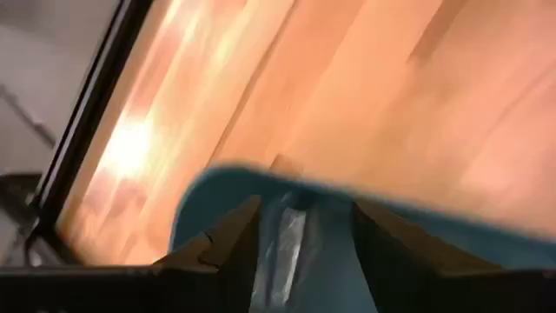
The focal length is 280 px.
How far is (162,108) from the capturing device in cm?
25.2

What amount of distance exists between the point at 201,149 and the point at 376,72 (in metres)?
0.15

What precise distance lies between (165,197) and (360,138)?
0.573 ft

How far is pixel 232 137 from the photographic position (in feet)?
0.73

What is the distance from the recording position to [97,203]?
282mm

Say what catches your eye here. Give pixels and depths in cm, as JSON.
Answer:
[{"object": "teal tray", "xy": [261, 186], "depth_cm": 20.3}]

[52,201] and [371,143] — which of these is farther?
[52,201]

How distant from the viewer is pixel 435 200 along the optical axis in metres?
0.17

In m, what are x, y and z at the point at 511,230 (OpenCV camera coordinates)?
(0.128, 0.040, 0.154)

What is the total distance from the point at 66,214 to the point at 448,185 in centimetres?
36.0

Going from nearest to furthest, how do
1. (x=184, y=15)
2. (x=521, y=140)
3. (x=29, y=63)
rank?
(x=521, y=140) → (x=184, y=15) → (x=29, y=63)

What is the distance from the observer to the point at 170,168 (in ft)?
0.81

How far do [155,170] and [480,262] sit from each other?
0.25 m

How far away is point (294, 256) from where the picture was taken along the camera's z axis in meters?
0.20

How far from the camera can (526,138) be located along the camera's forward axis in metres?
0.15

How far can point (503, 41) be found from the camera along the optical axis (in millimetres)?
157

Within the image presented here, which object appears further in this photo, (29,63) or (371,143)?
(29,63)

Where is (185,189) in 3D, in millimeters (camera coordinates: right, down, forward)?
(-82, 26, 241)
